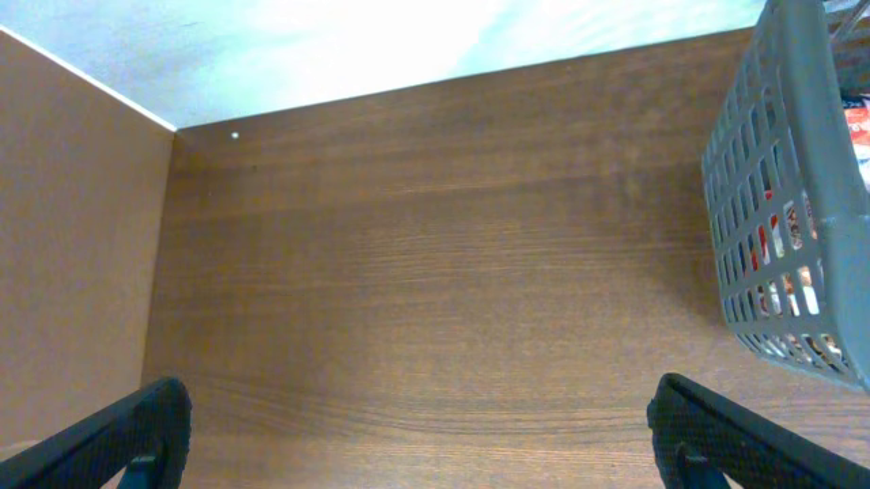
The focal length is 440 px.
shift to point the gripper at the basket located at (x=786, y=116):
16.8 cm right and 3.6 cm up
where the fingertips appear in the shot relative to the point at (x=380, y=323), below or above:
below
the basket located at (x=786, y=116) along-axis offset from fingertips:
14.5 cm
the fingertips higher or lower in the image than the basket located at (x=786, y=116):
lower
